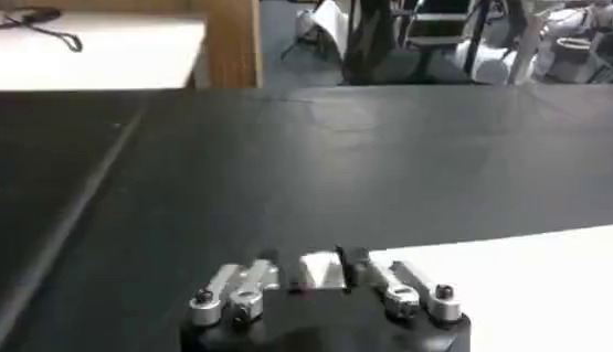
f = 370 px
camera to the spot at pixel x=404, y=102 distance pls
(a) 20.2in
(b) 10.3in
a

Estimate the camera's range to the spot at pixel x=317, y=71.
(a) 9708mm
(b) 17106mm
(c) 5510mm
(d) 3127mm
d

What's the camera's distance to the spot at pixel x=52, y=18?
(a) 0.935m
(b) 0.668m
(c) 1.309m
a

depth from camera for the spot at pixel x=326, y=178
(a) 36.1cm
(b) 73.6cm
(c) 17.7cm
a

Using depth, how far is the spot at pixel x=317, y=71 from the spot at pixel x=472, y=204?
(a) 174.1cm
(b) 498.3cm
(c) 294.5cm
c

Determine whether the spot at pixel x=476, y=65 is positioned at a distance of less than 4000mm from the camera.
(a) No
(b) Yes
b

